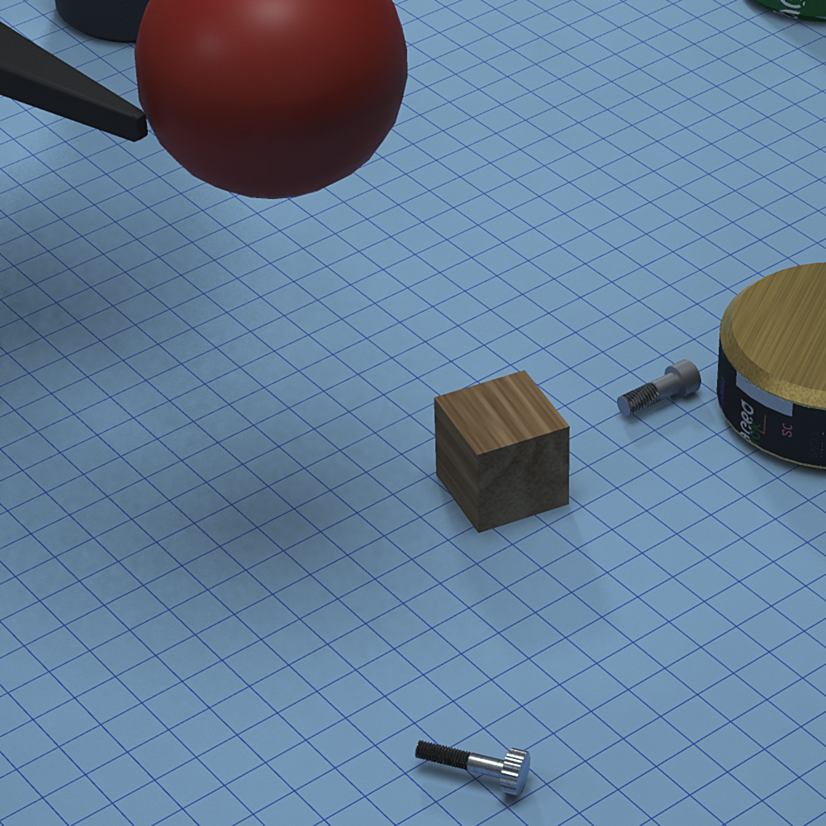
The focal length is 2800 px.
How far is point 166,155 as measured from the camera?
1.15 metres

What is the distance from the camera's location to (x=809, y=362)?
973 millimetres

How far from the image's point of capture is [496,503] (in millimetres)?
956

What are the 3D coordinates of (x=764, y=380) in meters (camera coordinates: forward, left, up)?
(0.970, -0.122, 0.011)

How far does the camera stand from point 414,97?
3.871 ft

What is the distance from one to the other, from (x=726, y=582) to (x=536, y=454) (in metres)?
0.08

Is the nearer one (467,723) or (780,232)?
(467,723)

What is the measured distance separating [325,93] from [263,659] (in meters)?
0.20

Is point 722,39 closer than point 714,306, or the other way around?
point 714,306

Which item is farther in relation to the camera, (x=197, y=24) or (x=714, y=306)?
(x=714, y=306)

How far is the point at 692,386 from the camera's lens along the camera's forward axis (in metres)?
1.01

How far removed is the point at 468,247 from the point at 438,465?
0.461ft

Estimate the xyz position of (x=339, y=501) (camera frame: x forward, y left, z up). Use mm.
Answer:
(976, 25, -31)

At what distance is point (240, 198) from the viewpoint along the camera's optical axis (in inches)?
44.25

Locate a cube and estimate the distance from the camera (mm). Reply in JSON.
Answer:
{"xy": [501, 451], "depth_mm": 943}

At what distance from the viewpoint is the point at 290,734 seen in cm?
88.8

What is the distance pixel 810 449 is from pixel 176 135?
26.8 centimetres

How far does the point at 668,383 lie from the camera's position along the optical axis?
39.68 inches
